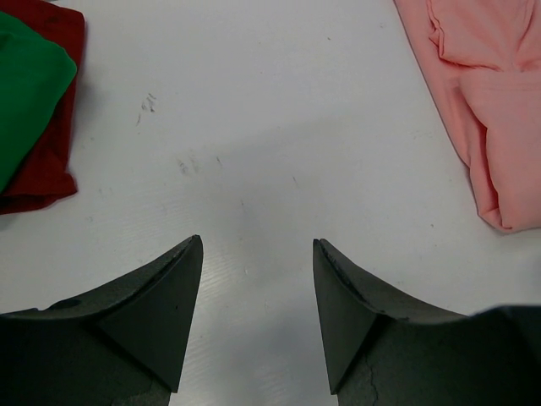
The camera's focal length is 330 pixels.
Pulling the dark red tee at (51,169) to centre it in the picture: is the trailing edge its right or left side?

left

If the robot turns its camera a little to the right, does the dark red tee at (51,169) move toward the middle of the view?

no

